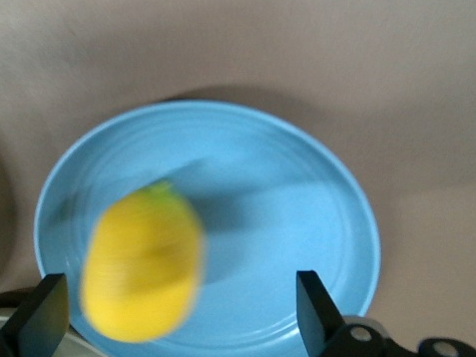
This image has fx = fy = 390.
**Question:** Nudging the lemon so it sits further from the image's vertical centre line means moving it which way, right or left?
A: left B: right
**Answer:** A

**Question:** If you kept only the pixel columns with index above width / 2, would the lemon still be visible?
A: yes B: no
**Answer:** B

